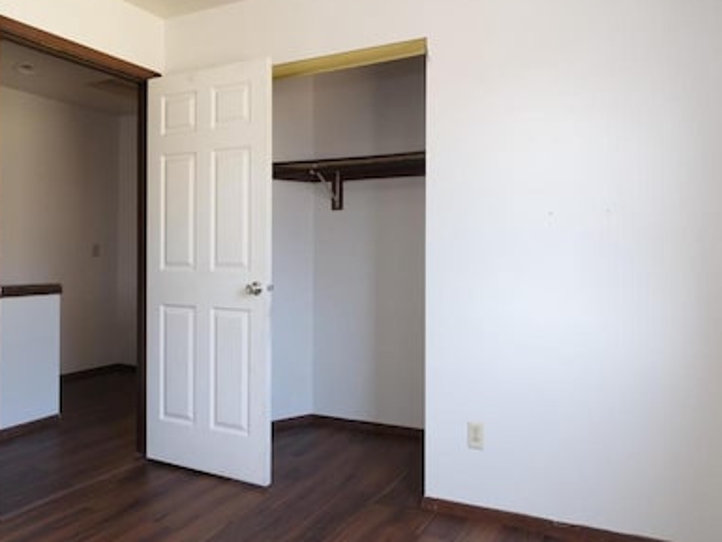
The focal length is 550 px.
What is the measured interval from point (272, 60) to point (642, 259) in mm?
2001

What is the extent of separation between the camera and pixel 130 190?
18.2 feet

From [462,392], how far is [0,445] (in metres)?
2.82

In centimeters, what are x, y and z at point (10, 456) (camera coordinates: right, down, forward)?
(-196, 104, 321)

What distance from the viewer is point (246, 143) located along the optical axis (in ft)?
9.14

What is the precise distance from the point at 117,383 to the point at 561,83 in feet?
14.4

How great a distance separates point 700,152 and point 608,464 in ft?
4.03

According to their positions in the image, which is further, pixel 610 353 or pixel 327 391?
pixel 327 391

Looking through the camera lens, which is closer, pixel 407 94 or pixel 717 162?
pixel 717 162

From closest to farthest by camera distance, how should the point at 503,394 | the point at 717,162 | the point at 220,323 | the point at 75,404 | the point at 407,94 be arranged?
the point at 717,162, the point at 503,394, the point at 220,323, the point at 407,94, the point at 75,404

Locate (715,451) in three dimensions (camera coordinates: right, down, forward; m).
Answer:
(1.28, 0.65, 1.98)

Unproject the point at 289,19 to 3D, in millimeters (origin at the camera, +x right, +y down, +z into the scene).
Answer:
(-361, -1286, 2792)

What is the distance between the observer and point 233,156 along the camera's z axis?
9.27ft

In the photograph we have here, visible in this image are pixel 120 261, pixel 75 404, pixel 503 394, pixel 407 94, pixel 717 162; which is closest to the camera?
pixel 717 162

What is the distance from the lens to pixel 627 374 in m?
2.10

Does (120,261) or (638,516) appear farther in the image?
(120,261)

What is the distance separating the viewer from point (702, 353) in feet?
6.53

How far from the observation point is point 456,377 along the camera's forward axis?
2.44m

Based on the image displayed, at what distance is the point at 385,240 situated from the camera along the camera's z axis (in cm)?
353

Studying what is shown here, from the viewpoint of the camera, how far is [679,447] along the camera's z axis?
2.03m

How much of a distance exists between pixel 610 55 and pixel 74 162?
4666 millimetres

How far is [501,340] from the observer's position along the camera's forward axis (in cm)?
234

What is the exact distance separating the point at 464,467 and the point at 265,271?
1306 mm
